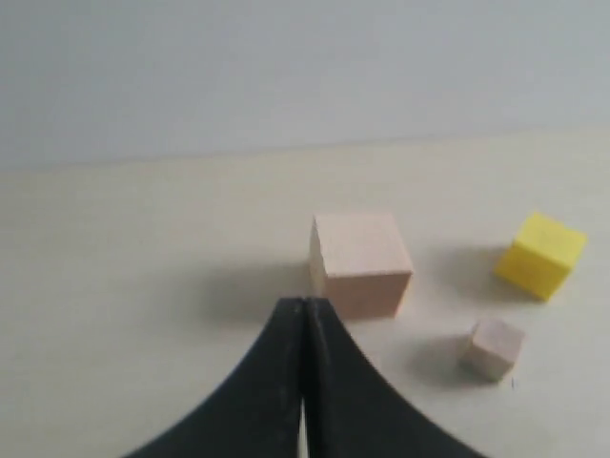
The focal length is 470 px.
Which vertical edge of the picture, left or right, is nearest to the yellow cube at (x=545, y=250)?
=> Right.
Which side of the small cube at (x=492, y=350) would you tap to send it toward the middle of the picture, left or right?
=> Right.
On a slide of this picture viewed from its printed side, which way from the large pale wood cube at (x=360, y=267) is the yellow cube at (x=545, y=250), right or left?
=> Right.
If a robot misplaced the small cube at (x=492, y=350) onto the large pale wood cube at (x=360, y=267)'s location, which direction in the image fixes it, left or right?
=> Right.
